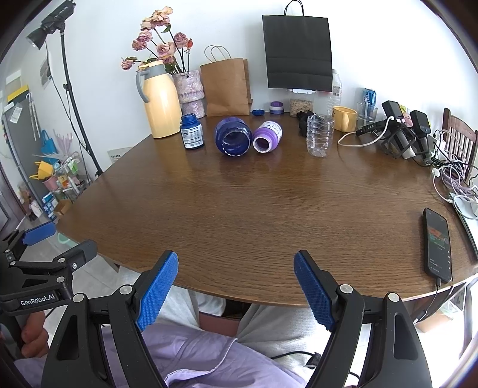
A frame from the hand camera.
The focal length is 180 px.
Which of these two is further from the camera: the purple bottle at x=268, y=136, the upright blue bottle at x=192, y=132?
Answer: the upright blue bottle
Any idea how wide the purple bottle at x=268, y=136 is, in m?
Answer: 0.063 metres
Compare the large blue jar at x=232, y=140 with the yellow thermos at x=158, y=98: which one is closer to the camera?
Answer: the large blue jar
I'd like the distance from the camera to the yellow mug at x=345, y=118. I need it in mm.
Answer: 476 millimetres
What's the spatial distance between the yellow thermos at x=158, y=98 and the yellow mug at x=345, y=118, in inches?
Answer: 25.4 inches
